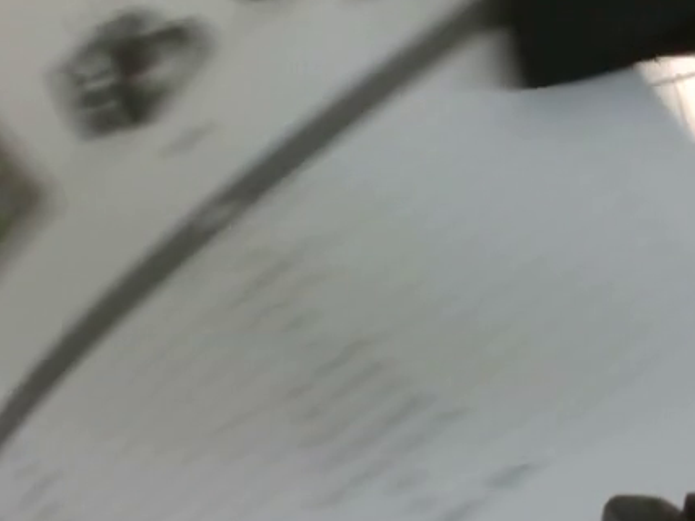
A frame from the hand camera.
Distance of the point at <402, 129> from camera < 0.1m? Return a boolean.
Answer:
False
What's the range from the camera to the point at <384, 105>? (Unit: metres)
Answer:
Approx. 0.229m
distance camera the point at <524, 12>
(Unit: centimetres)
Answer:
Approx. 20.7cm
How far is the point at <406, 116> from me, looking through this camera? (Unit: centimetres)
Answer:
Approx. 22.7cm
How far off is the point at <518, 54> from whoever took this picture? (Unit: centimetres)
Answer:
Approx. 20.9cm
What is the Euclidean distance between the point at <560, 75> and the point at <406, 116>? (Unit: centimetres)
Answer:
Approx. 3.7cm
